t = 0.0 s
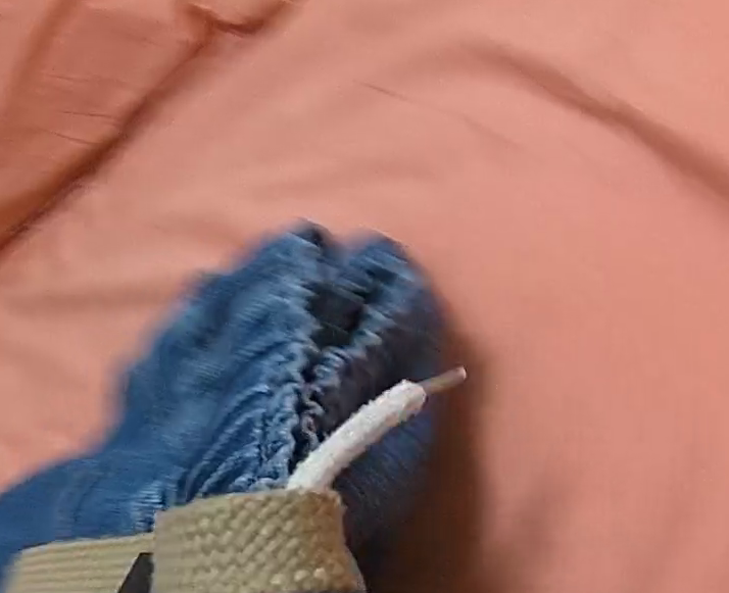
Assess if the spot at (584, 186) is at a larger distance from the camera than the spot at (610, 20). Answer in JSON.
{"estimate": false}
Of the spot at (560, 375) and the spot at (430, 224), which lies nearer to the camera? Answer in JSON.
{"estimate": "spot at (560, 375)"}
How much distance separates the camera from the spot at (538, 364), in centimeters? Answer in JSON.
{"estimate_cm": 22.7}
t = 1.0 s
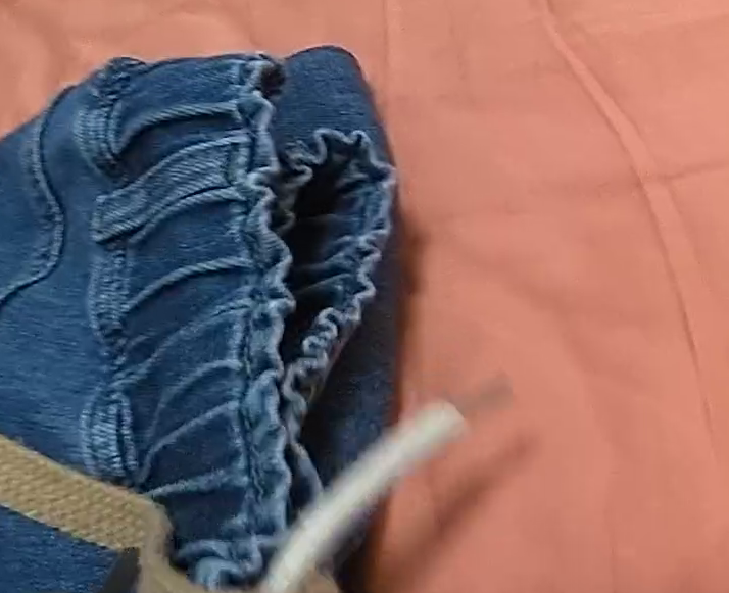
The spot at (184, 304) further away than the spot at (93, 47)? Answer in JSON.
{"estimate": false}
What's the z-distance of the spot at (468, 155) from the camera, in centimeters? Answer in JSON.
{"estimate_cm": 20.6}
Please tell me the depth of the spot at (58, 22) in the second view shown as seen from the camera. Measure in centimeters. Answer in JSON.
{"estimate_cm": 51.6}
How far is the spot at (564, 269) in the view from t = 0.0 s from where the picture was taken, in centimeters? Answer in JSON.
{"estimate_cm": 24.3}
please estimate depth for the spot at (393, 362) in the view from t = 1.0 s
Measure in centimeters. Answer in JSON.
{"estimate_cm": 17.7}
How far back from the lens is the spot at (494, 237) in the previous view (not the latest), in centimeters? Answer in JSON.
{"estimate_cm": 27.5}
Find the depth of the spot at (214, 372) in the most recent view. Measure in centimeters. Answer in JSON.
{"estimate_cm": 12.9}
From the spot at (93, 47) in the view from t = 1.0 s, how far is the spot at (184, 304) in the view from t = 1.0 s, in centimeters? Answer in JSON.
{"estimate_cm": 35.7}
